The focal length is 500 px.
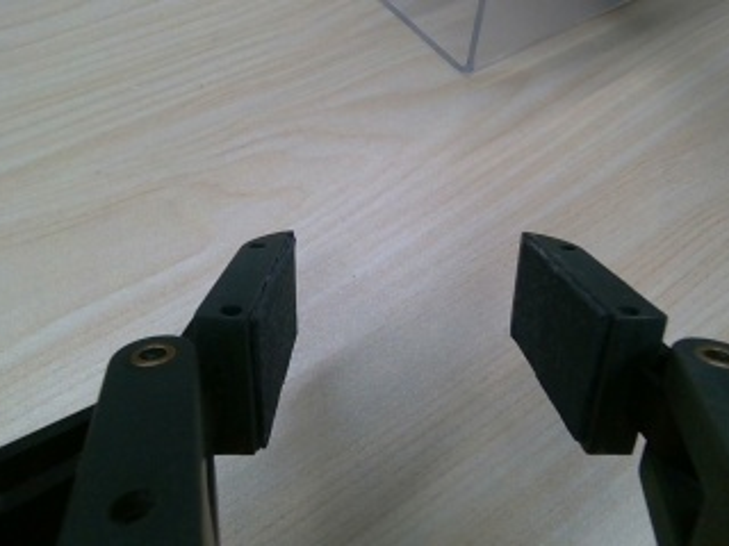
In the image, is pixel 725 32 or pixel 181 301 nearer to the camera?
pixel 181 301

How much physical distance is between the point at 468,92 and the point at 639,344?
0.126 metres

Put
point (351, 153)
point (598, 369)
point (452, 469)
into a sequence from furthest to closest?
point (351, 153), point (452, 469), point (598, 369)

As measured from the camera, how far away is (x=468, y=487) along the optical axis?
0.354ft

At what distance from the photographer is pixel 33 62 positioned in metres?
0.182

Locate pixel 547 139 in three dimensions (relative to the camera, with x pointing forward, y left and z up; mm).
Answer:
(162, -61, 44)

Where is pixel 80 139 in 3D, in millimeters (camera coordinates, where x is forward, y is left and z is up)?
(162, 92, 43)

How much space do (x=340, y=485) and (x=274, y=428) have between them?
0.065 ft

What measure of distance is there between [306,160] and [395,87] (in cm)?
4.6

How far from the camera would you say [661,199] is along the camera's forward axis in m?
0.150

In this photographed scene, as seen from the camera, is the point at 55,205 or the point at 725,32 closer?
the point at 55,205

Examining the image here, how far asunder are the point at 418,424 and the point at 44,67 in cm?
18.2

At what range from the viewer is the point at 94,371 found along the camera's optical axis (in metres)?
0.122

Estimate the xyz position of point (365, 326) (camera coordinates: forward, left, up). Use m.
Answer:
(0.128, 0.000, -0.014)

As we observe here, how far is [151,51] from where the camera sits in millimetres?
185

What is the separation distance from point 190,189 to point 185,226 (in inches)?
0.54

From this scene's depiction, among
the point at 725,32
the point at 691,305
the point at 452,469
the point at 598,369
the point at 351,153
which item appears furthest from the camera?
the point at 725,32

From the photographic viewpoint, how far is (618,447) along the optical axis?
7.9 cm

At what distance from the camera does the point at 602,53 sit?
18.6 cm

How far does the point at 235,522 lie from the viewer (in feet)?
0.343

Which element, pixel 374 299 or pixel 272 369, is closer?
pixel 272 369

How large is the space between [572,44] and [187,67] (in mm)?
146

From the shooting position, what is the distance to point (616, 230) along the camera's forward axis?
14.3 centimetres
